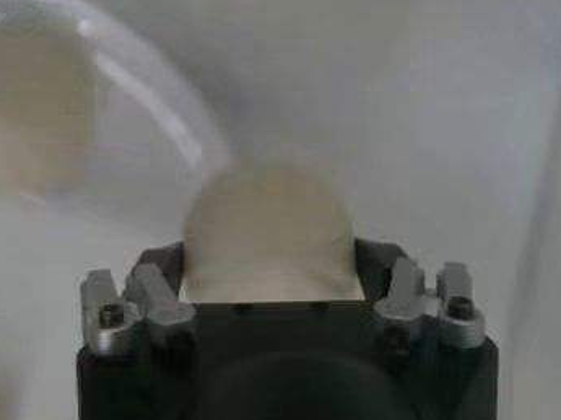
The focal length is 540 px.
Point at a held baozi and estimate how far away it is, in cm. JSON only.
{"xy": [269, 231], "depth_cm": 23.3}
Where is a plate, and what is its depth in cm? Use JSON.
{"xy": [160, 114], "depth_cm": 31.0}
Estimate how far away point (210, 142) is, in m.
0.314
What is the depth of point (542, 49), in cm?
40.4
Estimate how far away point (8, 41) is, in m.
0.290
